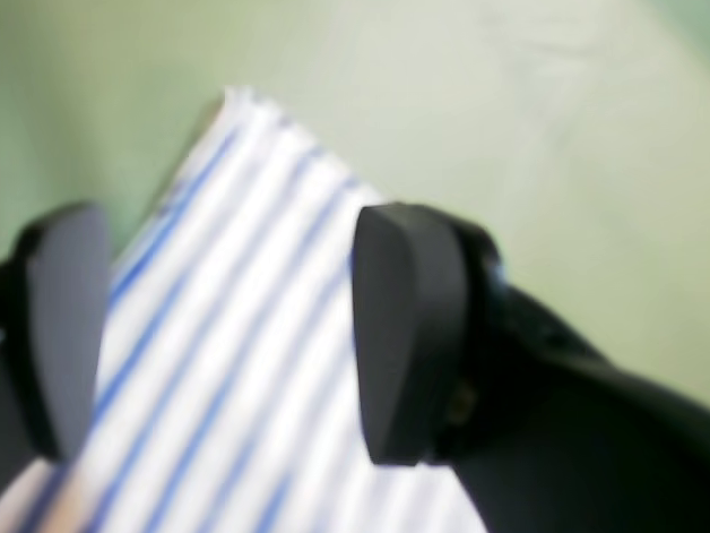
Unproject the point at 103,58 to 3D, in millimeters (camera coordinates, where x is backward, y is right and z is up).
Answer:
(-222, -95, 79)

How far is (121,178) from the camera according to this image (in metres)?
0.212

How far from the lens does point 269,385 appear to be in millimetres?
218

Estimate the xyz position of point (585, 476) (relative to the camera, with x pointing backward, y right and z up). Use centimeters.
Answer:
(-7.3, 2.5, -2.3)

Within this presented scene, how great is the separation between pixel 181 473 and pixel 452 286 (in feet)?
0.466

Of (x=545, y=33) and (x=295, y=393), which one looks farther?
(x=545, y=33)

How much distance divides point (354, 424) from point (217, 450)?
53 mm

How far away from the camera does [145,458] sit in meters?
0.189

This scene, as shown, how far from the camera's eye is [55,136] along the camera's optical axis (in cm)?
20.4

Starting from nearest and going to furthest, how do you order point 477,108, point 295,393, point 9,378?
point 9,378, point 295,393, point 477,108

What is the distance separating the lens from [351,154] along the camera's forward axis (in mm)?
266

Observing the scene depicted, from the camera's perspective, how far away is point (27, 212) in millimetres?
192

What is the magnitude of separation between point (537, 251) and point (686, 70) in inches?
7.16

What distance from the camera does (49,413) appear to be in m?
0.084

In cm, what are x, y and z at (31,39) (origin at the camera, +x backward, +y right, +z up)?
(-20.9, -11.8, 8.4)

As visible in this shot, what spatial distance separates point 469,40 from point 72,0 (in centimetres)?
18.9

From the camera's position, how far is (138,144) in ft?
0.719

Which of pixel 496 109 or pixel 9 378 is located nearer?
pixel 9 378

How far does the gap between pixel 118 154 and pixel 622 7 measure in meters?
0.310

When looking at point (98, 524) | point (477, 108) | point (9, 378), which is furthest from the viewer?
point (477, 108)

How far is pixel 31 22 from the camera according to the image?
21.1 cm

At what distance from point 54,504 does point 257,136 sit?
15.4 cm
